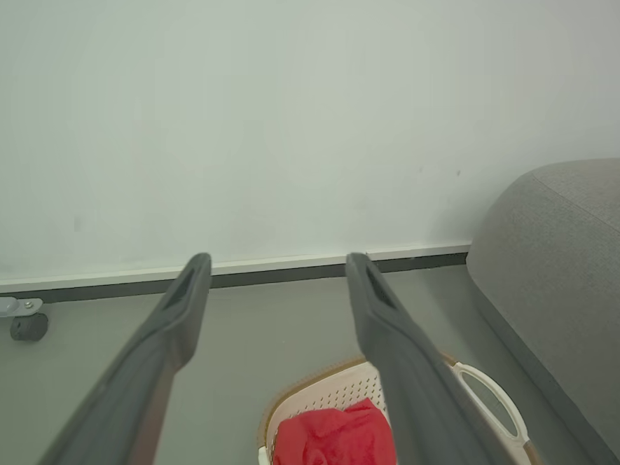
**Which is farther away in this picture, the surface at [604, 290] or the surface at [49, 334]?**
The surface at [49, 334].

**Determine the distance from the surface at [530, 46] to the surface at [57, 145].**
0.816m.

**how far away is the surface at [486, 239] from the camera in this shot**
0.640m.

**Let me know the depth of the surface at [482, 295].**
0.662m.

**Find the distance between the surface at [57, 145] and the camera.**
0.518m.

**How far is the surface at [530, 46] from where the picture was taken?**
0.615m.

**What's the range from the camera to the surface at [439, 71]?**
0.604m.

